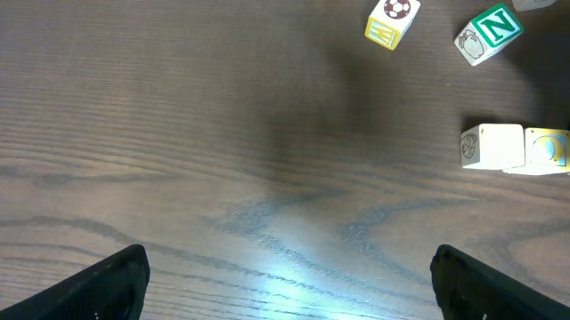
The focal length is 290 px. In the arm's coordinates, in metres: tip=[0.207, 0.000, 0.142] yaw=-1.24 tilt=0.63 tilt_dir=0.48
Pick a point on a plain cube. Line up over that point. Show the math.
Plain cube: pixel (492, 141)
Spot straight below the gripper: (303, 230)
Error right in the image ~ 0.137 m
Error up in the image ~ 0.067 m
Image right, in the arm's axes = (cos(yaw), sin(yaw)) = (cos(-1.24), sin(-1.24)) = (0.325, -0.946)
Image up, in the arm's axes = (-sin(yaw), cos(yaw)) = (0.946, 0.325)
Move = error right * image right + error up * image up = 0.137 * (0.325, -0.946) + 0.067 * (0.946, 0.325) = (0.108, -0.108) m
New position = tip + move = (0.207, 0.000) + (0.108, -0.108) = (0.315, -0.108) m
Length of the move = sqrt(0.108**2 + (-0.108)**2) = 0.153 m
Lined up to begin with (within 0.02 m)? 0.153 >= 0.02, so no
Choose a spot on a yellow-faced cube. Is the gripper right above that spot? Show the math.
Yellow-faced cube: pixel (547, 141)
Spot straight below the gripper: (303, 230)
Error right in the image ~ 0.174 m
Error up in the image ~ 0.066 m
Image right, in the arm's axes = (cos(yaw), sin(yaw)) = (cos(-1.24), sin(-1.24)) = (0.325, -0.946)
Image up, in the arm's axes = (-sin(yaw), cos(yaw)) = (0.946, 0.325)
Move = error right * image right + error up * image up = 0.174 * (0.325, -0.946) + 0.066 * (0.946, 0.325) = (0.119, -0.143) m
New position = tip + move = (0.207, 0.000) + (0.119, -0.143) = (0.326, -0.143) m
Length of the move = sqrt(0.119**2 + (-0.143)**2) = 0.186 m
Lined up (within 0.02 m)? 0.186 >= 0.02, so no
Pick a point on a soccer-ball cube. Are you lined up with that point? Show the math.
Soccer-ball cube: pixel (401, 12)
Spot straight below the gripper: (303, 230)
Error right in the image ~ 0.078 m
Error up in the image ~ 0.173 m
Image right, in the arm's axes = (cos(yaw), sin(yaw)) = (cos(-1.24), sin(-1.24)) = (0.325, -0.946)
Image up, in the arm's axes = (-sin(yaw), cos(yaw)) = (0.946, 0.325)
Move = error right * image right + error up * image up = 0.078 * (0.325, -0.946) + 0.173 * (0.946, 0.325) = (0.189, -0.018) m
New position = tip + move = (0.207, 0.000) + (0.189, -0.018) = (0.396, -0.018) m
Length of the move = sqrt(0.189**2 + (-0.018)**2) = 0.190 m
Lined up (within 0.02 m)? 0.190 >= 0.02, so no
